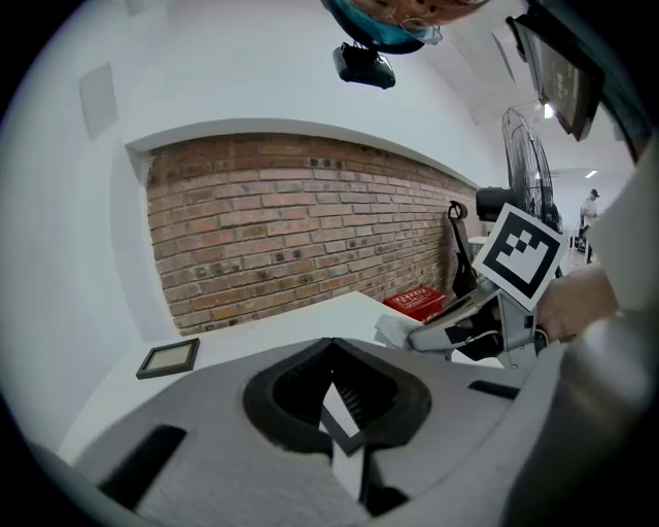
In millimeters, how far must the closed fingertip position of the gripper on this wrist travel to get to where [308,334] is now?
262

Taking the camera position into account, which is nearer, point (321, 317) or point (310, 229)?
point (321, 317)

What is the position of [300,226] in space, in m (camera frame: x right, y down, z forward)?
(-0.129, -0.158, 0.659)

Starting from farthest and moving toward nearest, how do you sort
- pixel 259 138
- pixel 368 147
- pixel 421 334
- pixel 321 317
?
1. pixel 368 147
2. pixel 259 138
3. pixel 321 317
4. pixel 421 334

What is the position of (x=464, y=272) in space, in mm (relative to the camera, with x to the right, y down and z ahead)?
(1131, 77, 1060)

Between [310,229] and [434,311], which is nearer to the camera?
[310,229]

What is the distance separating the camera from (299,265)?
674 millimetres

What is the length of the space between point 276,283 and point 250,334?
0.993ft

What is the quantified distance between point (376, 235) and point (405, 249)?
0.281 meters

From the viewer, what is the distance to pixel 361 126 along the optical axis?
57.5cm

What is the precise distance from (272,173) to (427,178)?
118.4cm

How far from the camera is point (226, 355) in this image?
0.893 feet

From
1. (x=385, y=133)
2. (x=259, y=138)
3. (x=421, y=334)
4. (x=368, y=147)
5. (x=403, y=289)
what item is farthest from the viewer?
(x=403, y=289)

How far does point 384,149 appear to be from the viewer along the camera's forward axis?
755mm

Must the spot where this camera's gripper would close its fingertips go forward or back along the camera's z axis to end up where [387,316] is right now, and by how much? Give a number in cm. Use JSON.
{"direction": "forward", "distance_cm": 9.0}

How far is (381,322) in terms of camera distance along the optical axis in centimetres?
19.7

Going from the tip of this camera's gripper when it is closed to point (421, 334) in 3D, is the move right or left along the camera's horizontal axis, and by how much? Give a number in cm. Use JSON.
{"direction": "right", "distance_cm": 9.8}

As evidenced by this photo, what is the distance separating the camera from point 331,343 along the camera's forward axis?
9.8 centimetres

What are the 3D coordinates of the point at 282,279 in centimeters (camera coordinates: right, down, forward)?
(-20.3, 7.0, 64.8)

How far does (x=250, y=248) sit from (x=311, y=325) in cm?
40.1

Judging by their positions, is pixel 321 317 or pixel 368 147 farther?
pixel 368 147

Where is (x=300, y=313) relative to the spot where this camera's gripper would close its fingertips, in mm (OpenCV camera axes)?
(-95, 95, 331)

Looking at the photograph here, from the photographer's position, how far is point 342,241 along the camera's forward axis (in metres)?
0.760

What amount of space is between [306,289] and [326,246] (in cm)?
22.3

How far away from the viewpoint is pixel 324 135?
58.1cm

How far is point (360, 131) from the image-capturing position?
576 millimetres

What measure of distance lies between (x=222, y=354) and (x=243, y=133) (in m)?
0.797
